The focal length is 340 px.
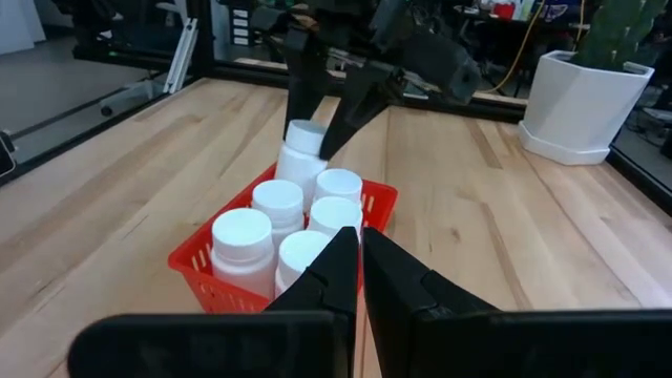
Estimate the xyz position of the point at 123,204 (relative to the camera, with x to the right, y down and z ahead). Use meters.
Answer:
(-0.206, 0.017, 0.329)

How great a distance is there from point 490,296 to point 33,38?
16.012 ft

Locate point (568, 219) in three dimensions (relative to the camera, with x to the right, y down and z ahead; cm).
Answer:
(26.7, 3.8, 38.7)

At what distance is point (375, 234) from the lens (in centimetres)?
9.8

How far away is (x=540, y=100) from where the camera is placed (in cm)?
51.4

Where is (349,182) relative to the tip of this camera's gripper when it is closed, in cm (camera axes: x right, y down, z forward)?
(0.0, -2.2, 15.6)

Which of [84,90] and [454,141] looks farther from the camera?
[84,90]

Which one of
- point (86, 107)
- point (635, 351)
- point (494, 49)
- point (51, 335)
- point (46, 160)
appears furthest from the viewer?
point (494, 49)

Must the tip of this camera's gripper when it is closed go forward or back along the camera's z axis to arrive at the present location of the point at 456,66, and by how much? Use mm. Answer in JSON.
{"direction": "forward", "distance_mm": 102}

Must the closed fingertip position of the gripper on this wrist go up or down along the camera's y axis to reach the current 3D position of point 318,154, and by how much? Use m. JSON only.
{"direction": "up", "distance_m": 0.043}

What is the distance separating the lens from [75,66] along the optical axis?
324.4 cm

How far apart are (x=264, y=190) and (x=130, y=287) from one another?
12.3 cm

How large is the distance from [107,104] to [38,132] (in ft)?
1.761

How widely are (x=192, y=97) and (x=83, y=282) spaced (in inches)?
16.20

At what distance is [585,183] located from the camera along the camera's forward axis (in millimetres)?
466

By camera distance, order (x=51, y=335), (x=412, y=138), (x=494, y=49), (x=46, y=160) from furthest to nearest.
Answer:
(x=494, y=49) > (x=412, y=138) > (x=46, y=160) > (x=51, y=335)

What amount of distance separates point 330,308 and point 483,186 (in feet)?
1.377

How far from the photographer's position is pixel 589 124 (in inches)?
18.79

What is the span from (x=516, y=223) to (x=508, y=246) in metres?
0.047

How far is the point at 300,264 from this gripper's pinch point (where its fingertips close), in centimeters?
8.8

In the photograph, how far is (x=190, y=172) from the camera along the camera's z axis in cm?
38.9

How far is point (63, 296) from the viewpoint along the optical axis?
23.8 cm

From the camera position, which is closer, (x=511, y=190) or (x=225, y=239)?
(x=225, y=239)

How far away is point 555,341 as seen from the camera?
3.5cm

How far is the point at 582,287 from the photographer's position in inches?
11.78

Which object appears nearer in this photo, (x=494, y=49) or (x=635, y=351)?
(x=635, y=351)

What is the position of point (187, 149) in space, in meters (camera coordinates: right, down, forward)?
(-0.188, -0.047, 0.432)
